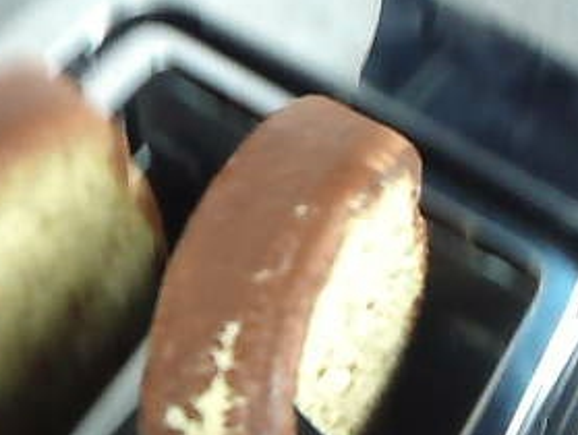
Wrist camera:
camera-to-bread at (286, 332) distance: 9 cm
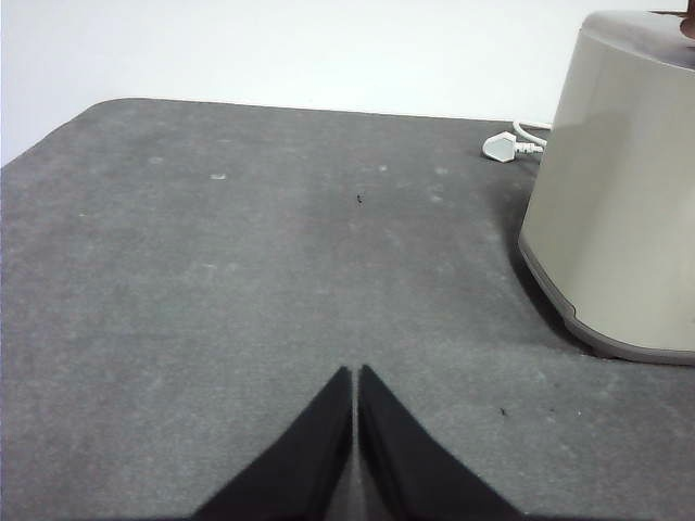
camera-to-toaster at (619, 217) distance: 27 cm
